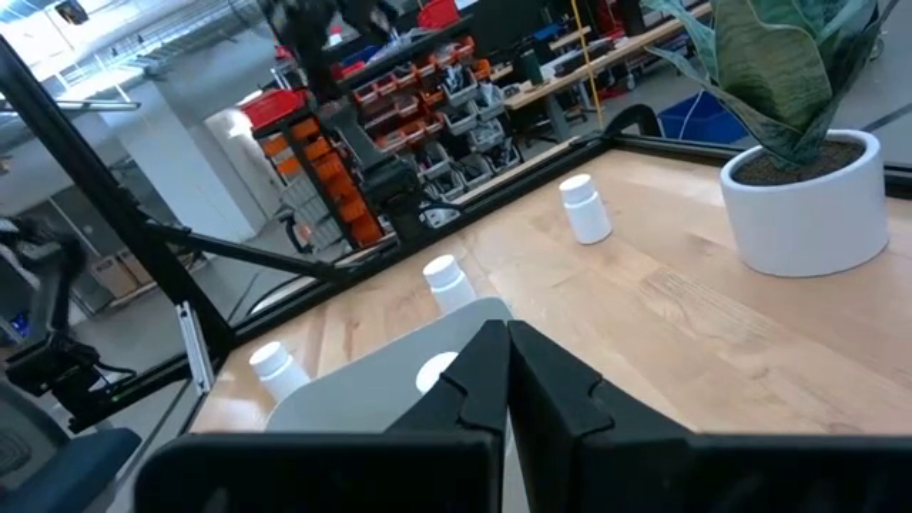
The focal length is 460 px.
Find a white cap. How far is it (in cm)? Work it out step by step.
Pixel: (442, 271)
Endpoints: (426, 279), (457, 264)
Apparent size = sqrt((457 - 426)^2 + (279 - 264)^2) = 34 px
True size: about 3.5 cm
Distance = focal length * true size / apparent size = 460 * 3.5 / 34 = 47.4 cm
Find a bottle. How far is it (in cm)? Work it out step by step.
Pixel: (587, 214)
Endpoints: (575, 177), (596, 241)
Apparent size = sqrt((596 - 575)^2 + (241 - 177)^2) = 67 px
True size: about 7.6 cm
Distance = focal length * true size / apparent size = 460 * 7.6 / 67 = 52.2 cm
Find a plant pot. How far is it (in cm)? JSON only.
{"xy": [808, 225], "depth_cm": 30.9}
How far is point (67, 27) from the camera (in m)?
4.254
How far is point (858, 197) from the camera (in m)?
0.298
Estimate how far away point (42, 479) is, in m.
1.576
